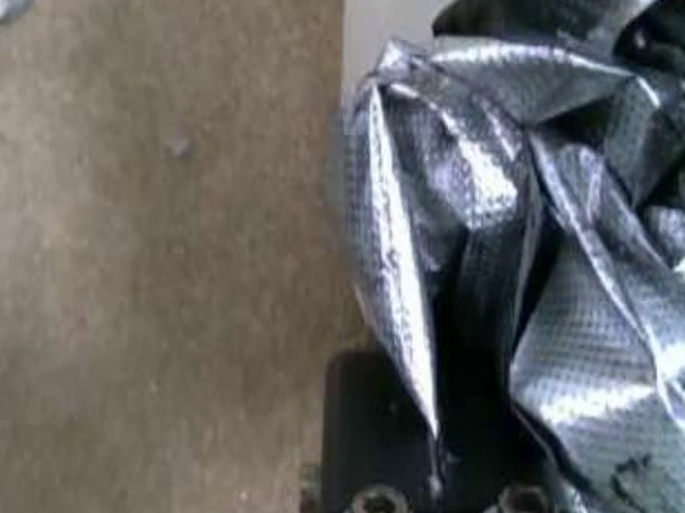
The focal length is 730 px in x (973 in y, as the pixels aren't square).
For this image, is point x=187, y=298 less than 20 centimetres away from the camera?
No.
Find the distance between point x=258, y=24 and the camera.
About 35.9 centimetres.
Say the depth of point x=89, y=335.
About 31.3 centimetres.
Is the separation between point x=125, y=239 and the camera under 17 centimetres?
No.
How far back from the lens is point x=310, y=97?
About 35.2 centimetres.
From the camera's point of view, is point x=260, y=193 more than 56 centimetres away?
No.
